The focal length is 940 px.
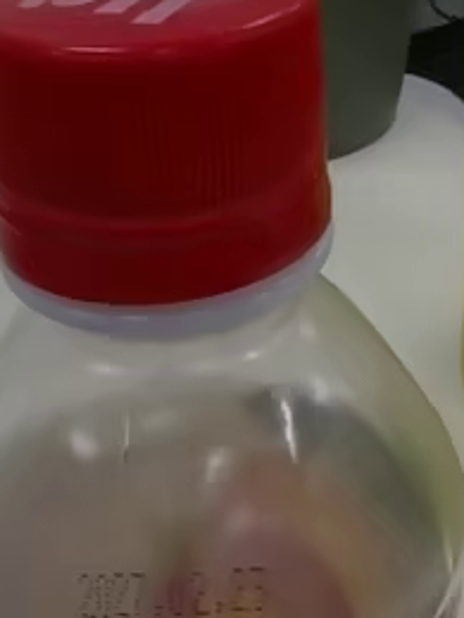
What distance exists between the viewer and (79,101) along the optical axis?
73mm

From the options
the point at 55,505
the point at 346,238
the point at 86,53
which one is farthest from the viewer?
the point at 346,238

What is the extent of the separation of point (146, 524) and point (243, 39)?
0.045 meters

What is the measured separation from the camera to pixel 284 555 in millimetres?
91

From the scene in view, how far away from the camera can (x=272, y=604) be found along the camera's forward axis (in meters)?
0.091

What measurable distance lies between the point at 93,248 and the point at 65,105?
1.2 cm

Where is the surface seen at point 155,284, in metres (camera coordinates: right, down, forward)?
(-0.006, -0.002, 0.080)

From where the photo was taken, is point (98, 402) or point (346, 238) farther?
point (346, 238)

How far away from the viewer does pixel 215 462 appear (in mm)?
88

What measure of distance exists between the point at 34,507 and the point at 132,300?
0.085 feet

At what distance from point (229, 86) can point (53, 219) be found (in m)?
0.018

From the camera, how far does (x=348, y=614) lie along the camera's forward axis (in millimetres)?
96

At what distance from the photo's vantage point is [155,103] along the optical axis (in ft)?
0.238

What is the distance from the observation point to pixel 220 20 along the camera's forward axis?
0.074 m

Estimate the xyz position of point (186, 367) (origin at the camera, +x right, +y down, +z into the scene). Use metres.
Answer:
(-0.004, 0.006, 0.087)

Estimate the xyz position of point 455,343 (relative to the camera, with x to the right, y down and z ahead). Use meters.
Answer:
(0.092, 0.015, 0.389)

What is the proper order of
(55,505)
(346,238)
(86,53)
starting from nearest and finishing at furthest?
1. (86,53)
2. (55,505)
3. (346,238)

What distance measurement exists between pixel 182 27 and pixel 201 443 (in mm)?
37

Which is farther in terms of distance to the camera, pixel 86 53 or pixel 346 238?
pixel 346 238

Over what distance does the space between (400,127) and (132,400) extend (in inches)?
19.51

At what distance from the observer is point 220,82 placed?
73mm

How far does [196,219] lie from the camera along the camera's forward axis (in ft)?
0.255

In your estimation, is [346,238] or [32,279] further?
[346,238]
